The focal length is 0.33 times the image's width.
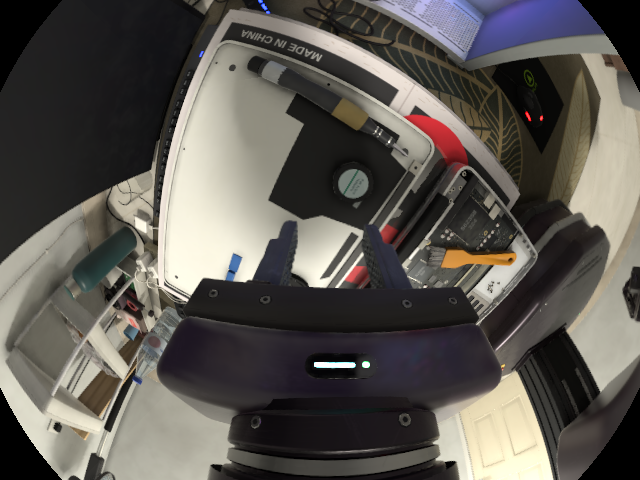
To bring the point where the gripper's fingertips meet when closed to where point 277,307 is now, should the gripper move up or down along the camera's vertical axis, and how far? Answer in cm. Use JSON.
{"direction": "down", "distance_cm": 2.8}

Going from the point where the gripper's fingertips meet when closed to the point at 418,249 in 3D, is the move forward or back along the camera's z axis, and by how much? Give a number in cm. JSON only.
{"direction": "forward", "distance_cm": 3.3}

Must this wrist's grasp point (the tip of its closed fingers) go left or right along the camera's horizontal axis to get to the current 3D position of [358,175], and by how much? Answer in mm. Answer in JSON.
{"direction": "right", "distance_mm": 24}

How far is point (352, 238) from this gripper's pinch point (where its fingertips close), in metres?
0.056

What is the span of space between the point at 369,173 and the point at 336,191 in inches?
1.24

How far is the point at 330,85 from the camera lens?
0.470 ft

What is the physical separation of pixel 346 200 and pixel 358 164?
0.107 feet

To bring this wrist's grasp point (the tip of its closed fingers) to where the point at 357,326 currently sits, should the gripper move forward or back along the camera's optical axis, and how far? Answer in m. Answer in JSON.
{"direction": "back", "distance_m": 0.102}

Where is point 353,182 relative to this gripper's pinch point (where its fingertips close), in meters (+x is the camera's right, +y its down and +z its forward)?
(0.020, -0.043, 0.006)

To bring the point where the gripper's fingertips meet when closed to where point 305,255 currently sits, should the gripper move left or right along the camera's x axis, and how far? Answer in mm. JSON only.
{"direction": "left", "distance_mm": 23}

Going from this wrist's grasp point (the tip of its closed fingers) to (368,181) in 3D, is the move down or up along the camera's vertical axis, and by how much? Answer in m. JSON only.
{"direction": "up", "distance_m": 0.044}

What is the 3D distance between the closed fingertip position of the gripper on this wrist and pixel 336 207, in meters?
0.044

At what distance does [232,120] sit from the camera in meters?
0.158

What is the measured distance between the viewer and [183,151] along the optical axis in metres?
0.171

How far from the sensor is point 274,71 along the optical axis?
0.125 meters

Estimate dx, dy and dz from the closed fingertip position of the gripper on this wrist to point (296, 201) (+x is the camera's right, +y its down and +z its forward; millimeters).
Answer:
(-30, -31, 33)

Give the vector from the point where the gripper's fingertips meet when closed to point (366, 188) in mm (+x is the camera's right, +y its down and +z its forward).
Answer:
(31, -38, 8)

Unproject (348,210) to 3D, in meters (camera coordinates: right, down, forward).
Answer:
(0.027, -0.028, 0.199)

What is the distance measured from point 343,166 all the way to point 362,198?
3.2cm

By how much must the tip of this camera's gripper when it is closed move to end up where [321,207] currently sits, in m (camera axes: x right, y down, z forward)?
(-0.007, -0.026, 0.035)
